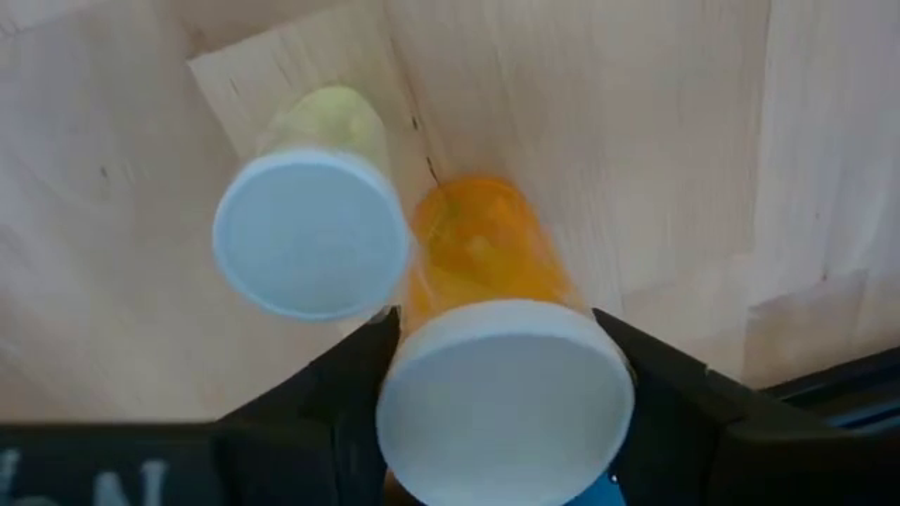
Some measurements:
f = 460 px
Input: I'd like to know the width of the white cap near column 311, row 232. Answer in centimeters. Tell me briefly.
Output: The physical width of the white cap near column 311, row 232 comes out to 2.5cm.
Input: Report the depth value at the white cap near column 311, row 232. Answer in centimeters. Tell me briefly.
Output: The camera is separated from the white cap near column 311, row 232 by 6.1cm.
